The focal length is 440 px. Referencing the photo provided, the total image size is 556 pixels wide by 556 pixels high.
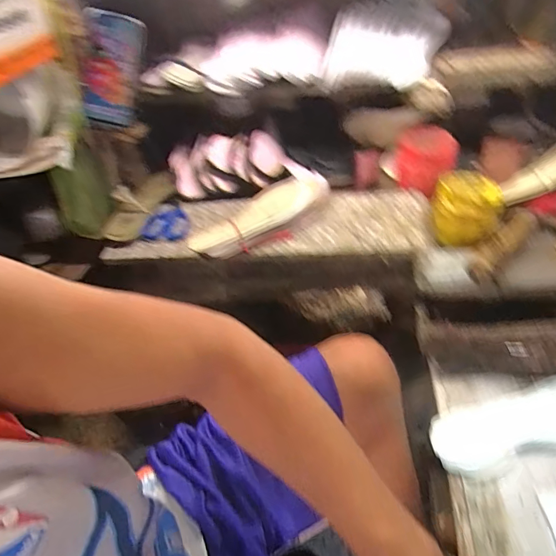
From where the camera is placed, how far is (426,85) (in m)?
0.699

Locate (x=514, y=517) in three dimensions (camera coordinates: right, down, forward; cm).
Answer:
(31.2, 31.6, 55.0)

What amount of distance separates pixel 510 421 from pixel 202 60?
83.0cm

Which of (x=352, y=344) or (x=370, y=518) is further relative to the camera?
(x=352, y=344)

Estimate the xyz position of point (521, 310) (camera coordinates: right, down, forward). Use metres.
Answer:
(0.396, 0.053, 0.687)

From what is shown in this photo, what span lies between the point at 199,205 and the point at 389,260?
1.273ft

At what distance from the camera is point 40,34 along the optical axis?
2.244ft

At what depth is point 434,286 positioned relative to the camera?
0.676 m

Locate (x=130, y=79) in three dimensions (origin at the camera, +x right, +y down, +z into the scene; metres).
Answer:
(-0.252, -0.340, 0.777)

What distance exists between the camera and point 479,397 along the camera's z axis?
0.666 meters

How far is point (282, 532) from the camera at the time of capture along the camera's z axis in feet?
1.617

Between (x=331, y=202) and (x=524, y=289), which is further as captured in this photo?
(x=331, y=202)

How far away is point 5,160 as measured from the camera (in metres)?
0.785

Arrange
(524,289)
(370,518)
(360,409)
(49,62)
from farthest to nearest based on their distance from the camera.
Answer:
(49,62) > (524,289) > (360,409) > (370,518)

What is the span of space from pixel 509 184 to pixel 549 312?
0.249m

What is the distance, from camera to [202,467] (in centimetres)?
50.6

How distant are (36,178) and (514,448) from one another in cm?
89.3

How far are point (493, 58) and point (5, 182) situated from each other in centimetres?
86.1

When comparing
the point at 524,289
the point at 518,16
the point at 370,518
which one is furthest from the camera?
the point at 518,16

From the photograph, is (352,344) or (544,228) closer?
(352,344)

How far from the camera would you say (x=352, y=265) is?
28.65 inches

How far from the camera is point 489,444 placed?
60.6 cm

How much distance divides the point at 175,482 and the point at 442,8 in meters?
1.112
